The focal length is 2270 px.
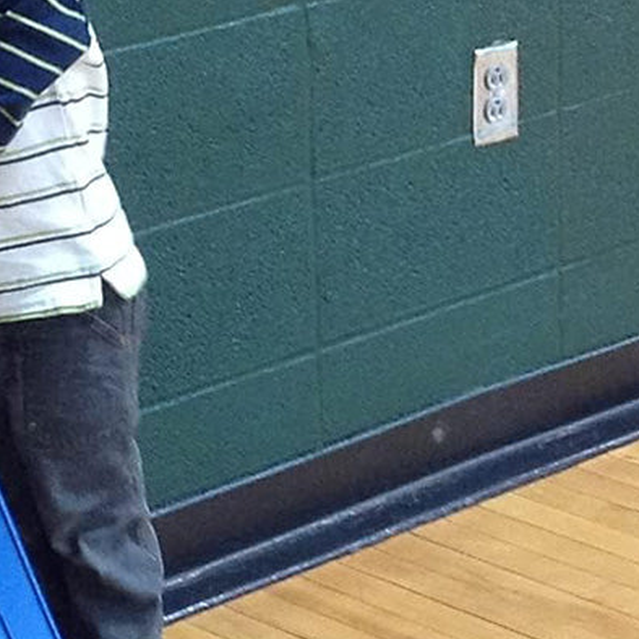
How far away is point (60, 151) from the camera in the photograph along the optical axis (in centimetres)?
240

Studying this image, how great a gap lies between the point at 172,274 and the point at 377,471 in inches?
19.2

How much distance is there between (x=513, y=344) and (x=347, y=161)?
46 cm

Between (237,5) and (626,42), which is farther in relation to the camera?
(626,42)

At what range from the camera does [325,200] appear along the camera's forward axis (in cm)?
297

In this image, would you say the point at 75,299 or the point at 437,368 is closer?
the point at 75,299

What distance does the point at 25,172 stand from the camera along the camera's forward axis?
2.39 m

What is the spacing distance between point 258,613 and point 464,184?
68 centimetres

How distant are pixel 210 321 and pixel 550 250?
629 mm

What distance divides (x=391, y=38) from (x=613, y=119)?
0.47 meters

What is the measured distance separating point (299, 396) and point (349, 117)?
38 cm

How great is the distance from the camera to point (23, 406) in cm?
250

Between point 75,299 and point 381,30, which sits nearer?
point 75,299

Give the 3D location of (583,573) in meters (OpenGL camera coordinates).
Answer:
(0.34, -0.33, -2.93)

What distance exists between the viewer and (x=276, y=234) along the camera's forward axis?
9.61 ft

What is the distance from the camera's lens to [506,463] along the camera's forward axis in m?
3.26

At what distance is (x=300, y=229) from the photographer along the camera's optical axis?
2.96 m

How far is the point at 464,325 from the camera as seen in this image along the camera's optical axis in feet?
10.5

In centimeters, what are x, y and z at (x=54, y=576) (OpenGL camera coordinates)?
(-31, -30, -269)

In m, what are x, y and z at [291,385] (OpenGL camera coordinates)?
(-0.04, -0.09, -3.01)

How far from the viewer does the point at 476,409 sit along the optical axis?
325 cm
